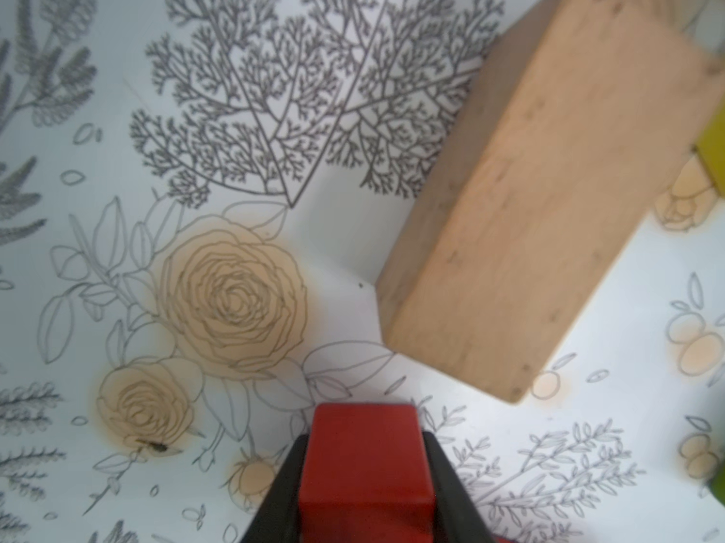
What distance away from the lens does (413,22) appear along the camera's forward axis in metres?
0.07

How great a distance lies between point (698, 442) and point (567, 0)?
123 mm

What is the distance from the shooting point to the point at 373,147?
76mm

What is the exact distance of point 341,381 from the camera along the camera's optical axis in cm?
9.3

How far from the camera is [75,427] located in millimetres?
96

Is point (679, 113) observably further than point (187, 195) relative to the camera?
No

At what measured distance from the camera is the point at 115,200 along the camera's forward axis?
0.08m

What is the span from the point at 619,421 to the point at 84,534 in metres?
0.17

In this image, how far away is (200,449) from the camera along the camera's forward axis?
9.9 cm

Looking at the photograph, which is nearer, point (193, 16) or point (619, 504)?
point (193, 16)

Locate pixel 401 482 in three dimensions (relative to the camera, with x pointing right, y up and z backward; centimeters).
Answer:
(0.9, -4.4, -7.3)

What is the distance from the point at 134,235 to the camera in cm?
8.1

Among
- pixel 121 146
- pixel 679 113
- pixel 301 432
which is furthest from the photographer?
pixel 301 432

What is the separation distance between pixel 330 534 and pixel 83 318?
81 millimetres

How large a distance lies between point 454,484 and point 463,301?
1.68 inches

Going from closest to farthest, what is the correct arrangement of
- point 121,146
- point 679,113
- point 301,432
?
point 679,113 < point 121,146 < point 301,432

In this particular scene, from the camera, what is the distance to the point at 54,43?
6.9 cm

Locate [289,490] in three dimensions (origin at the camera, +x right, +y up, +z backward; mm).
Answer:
(-16, -45, -73)

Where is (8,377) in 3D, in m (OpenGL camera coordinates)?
(-0.099, -0.028, -0.091)

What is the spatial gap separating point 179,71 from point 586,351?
0.398ft

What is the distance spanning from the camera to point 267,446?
99 millimetres

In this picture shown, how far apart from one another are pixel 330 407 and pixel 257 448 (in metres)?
0.03

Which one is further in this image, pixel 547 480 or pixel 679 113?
pixel 547 480
